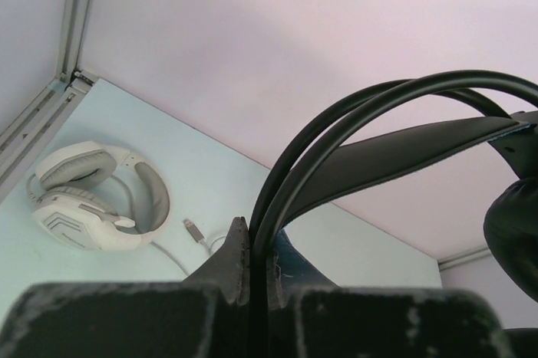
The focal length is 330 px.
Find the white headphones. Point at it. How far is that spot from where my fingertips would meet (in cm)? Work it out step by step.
Where the fingertips would meet: at (259, 224), depth ≈ 14.9 cm
White headphones: at (74, 214), depth ≈ 45.3 cm
Forward = object depth - fingertip depth = 45.3 - 14.9 = 30.4 cm
Right of the fingertips ≈ -26.1 cm
Down from the fingertips ≈ 2.3 cm
Straight-line distance = √(forward² + right² + down²) = √(30.4² + (-26.1)² + 2.3²) = 40.1 cm
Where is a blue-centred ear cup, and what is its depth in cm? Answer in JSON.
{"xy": [536, 216], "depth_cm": 14.4}
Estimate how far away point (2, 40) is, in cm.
44.0
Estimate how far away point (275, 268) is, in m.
0.088
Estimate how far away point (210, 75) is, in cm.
66.2
